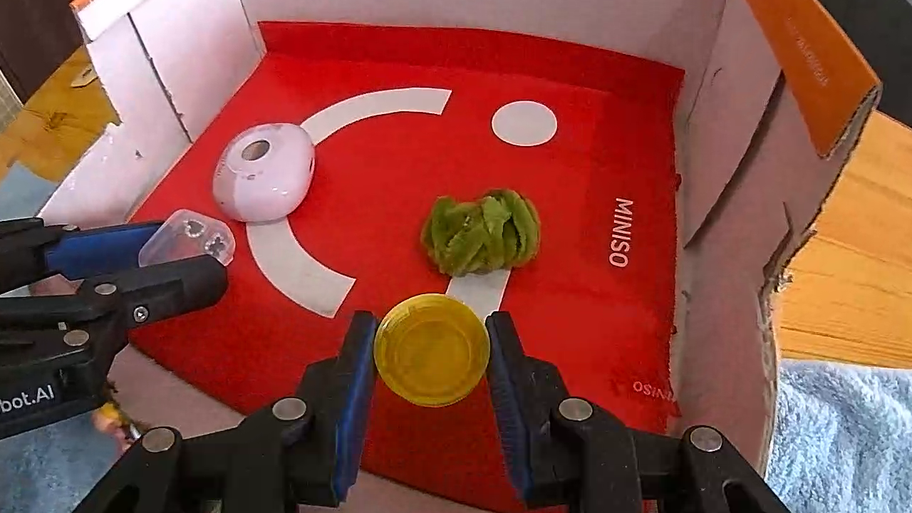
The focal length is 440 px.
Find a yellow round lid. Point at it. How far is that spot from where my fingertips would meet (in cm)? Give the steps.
Where the fingertips would meet: pixel (431, 335), depth ≈ 12.9 cm
Yellow round lid: pixel (432, 359), depth ≈ 11.4 cm
Ahead = object depth - fingertip depth = 11.4 - 12.9 = -1.5 cm
Right of the fingertips ≈ 0.0 cm
Down from the fingertips ≈ 0.3 cm
Straight-line distance = √(ahead² + right² + down²) = √((-1.5)² + 0.0² + 0.3²) = 1.5 cm
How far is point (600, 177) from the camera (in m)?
0.184
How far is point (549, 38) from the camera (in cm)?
20.5
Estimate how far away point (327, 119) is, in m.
0.228
